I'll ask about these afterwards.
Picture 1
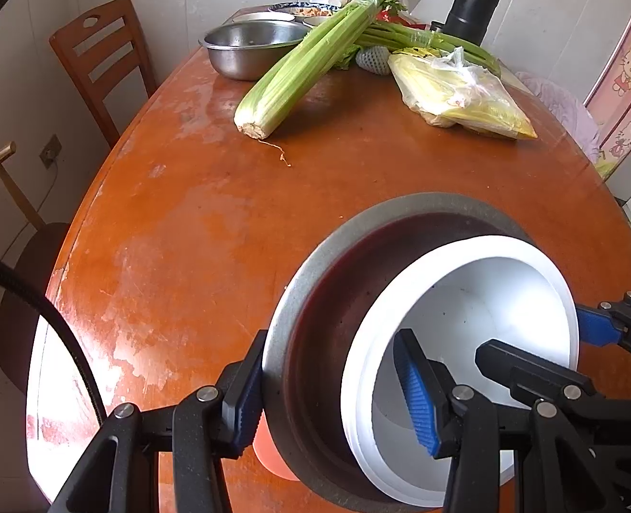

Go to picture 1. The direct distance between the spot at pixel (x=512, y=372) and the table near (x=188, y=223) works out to 23.6 centimetres.
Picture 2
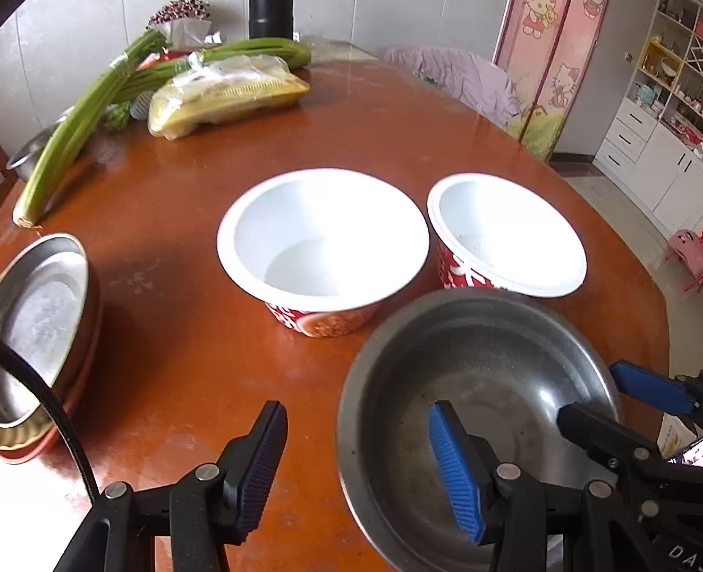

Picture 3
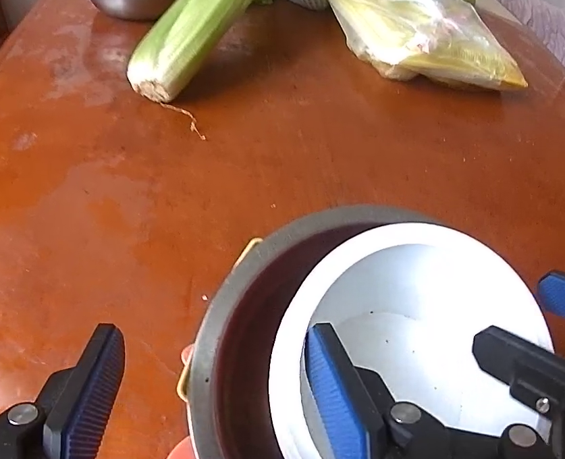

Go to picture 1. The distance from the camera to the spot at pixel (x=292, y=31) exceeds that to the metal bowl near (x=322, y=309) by 25.2 centimetres.
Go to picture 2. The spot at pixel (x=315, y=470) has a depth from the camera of 13.9 centimetres.
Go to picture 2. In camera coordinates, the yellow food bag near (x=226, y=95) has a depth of 33.7 centimetres.
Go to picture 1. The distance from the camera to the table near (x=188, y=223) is 22.3 centimetres.
